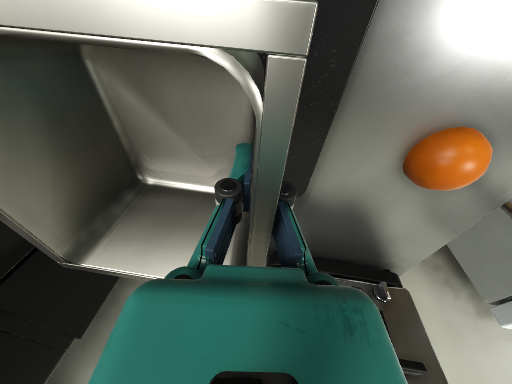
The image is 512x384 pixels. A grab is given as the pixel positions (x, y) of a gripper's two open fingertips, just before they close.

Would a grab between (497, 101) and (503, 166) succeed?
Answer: No

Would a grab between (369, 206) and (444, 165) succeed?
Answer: No

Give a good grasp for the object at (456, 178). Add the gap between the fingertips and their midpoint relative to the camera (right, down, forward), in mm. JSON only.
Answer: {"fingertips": [[400, 183], [496, 126]], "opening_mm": 90, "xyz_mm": [203, -36, 212]}

